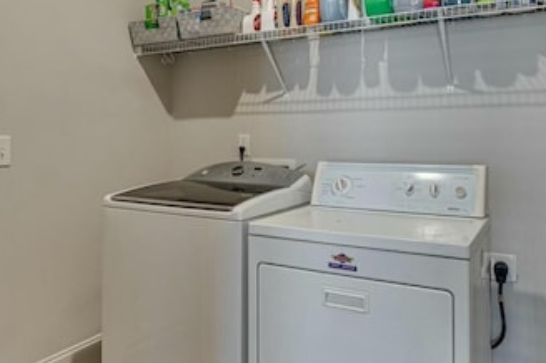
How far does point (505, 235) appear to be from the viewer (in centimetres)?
210

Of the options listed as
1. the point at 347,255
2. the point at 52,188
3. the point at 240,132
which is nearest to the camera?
the point at 347,255

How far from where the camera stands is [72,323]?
2351 millimetres

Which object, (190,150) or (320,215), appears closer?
(320,215)

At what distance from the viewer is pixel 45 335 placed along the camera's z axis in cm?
222

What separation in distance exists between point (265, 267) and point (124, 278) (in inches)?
24.2

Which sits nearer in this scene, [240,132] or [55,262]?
[55,262]

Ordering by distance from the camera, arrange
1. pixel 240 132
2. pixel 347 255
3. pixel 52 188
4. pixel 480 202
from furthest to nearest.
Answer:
1. pixel 240 132
2. pixel 52 188
3. pixel 480 202
4. pixel 347 255

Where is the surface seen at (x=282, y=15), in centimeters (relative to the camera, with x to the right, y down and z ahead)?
(4, -77, 224)

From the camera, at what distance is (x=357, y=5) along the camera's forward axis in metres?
2.08

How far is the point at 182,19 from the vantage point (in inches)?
93.4

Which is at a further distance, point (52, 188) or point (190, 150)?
point (190, 150)

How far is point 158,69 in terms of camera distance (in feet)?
9.14

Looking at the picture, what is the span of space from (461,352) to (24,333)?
1.75 metres

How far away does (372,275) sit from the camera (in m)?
1.46

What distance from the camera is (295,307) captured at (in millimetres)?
1591

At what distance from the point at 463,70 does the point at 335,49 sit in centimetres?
59

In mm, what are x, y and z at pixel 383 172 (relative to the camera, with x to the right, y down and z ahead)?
(435, -42, 1996)

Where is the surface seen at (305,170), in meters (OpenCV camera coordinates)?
(0.15, -0.06, 2.45)

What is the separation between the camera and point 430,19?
6.30ft

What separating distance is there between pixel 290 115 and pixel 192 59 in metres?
0.72

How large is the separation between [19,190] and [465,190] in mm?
1786

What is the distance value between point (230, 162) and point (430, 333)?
4.41ft
